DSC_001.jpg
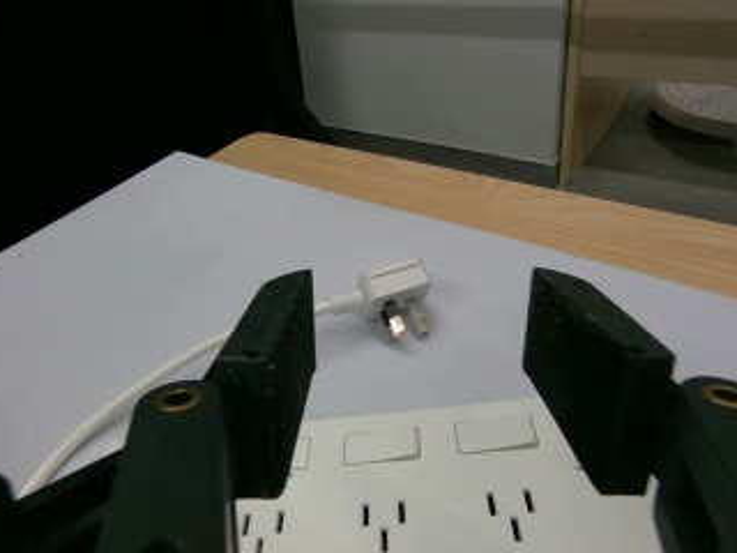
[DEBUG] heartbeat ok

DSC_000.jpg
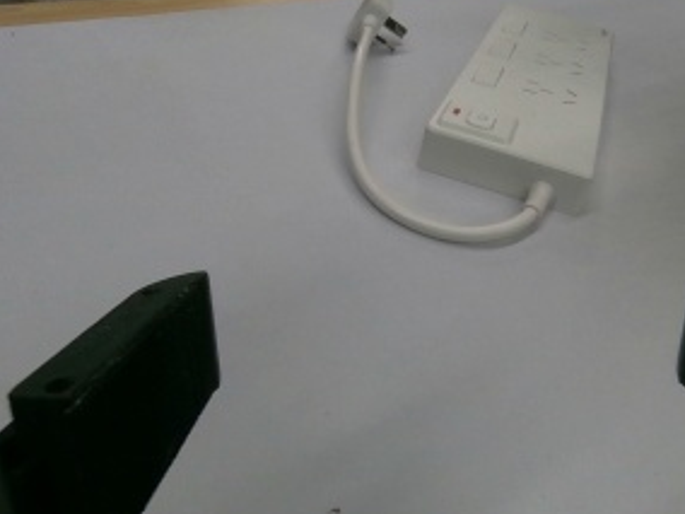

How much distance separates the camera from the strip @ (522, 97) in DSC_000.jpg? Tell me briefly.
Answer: 29 cm or so.
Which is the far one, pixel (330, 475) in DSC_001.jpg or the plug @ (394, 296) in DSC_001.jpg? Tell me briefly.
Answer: The plug @ (394, 296) in DSC_001.jpg, it's more distant.
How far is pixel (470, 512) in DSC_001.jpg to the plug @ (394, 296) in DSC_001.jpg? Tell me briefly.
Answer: It comes to 11 cm.
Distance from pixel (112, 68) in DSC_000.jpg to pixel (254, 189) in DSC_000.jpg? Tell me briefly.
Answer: About 15 cm apart.
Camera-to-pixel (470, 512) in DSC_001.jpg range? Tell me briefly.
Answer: Maybe 17 cm.
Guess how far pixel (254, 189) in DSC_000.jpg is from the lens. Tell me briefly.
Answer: 25 cm or so.
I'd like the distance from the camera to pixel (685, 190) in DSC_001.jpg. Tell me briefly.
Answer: Estimated at 131 cm.
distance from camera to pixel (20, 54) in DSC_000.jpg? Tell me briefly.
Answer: The depth is 33 cm.
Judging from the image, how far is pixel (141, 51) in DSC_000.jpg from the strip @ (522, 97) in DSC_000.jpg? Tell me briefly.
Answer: Somewhere around 24 cm.
